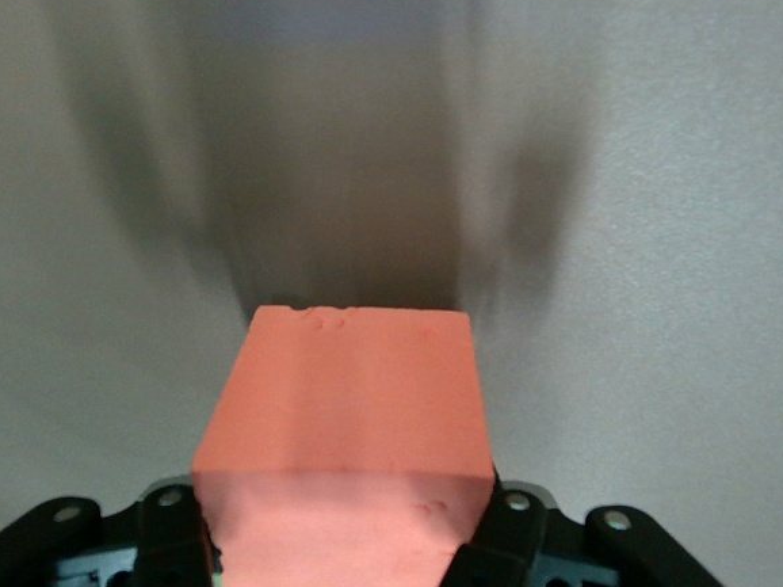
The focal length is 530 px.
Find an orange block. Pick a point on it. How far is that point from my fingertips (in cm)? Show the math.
Where the fingertips would meet: pixel (358, 466), depth ≈ 16.4 cm
Orange block: pixel (343, 465), depth ≈ 10.2 cm
Forward = object depth − fingertip depth = 10.2 − 16.4 = -6.2 cm
Right of the fingertips ≈ 0.1 cm
Down from the fingertips ≈ -2.4 cm
Total distance = √(forward² + right² + down²) = √((-6.2)² + 0.1² + (-2.4)²) = 6.6 cm
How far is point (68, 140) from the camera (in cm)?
16.5
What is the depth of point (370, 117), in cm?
14.1
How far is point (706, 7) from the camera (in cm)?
11.2
